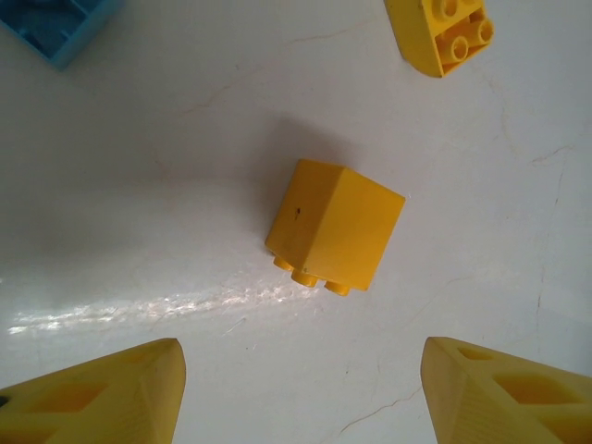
The surface at <72, 38> and the surface at <153, 277> sit about 7.8 centimetres from each other.
The desk near <139, 185> and the yellow brick near <335, 227> sit about 6.7 centimetres from each other.
The surface at <82, 377> and the surface at <426, 383> sit about 7.9 centimetres from each other.
The surface at <133, 383> and the surface at <487, 260> sit about 21.0 centimetres from each other.
The surface at <82, 377> has a depth from the camera of 7.2 centimetres.
The yellow brick near <335, 227> lies at roughly 12.3 centimetres from the camera.
